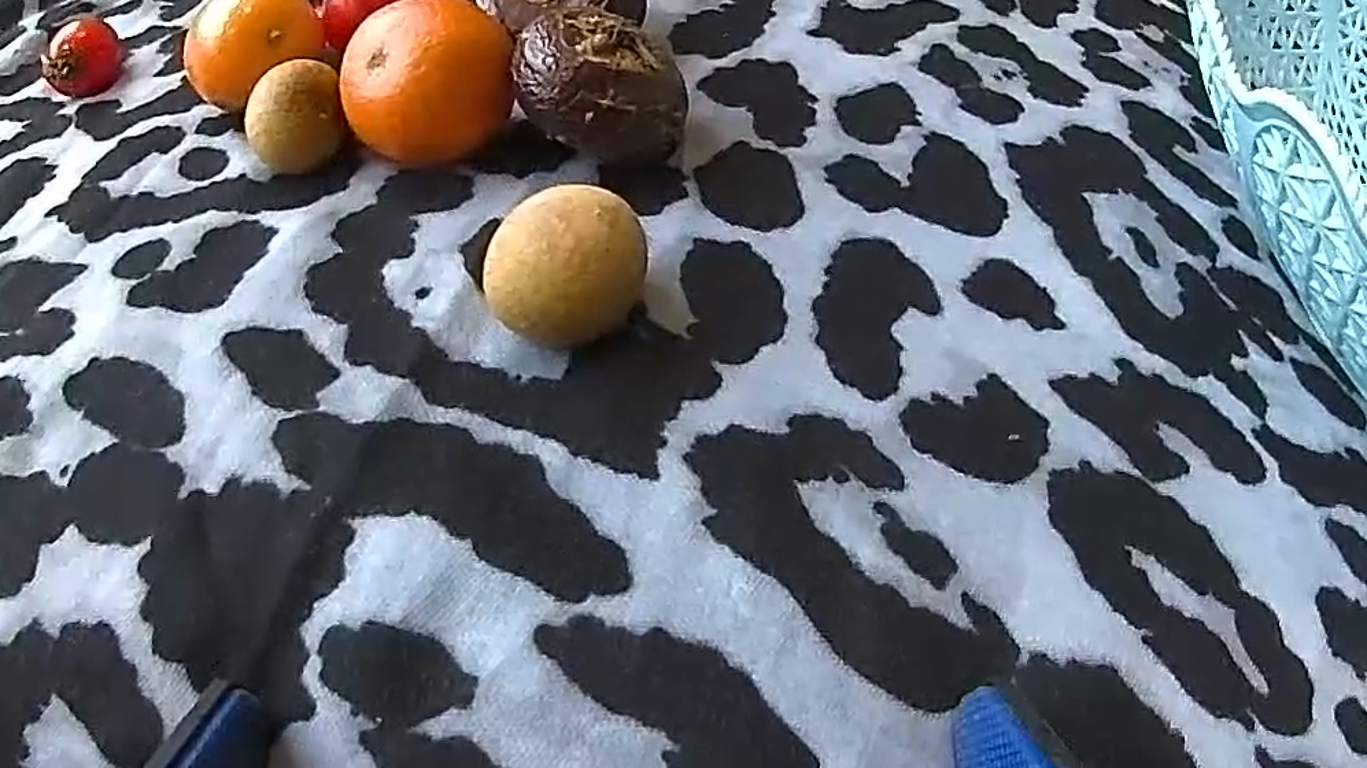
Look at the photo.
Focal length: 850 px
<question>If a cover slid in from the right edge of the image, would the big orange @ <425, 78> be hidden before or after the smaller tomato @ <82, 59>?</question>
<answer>before</answer>
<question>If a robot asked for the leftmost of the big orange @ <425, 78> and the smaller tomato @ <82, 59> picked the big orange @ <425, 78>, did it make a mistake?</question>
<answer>yes</answer>
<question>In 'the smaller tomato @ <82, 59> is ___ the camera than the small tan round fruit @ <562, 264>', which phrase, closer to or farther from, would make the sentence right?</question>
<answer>farther from</answer>
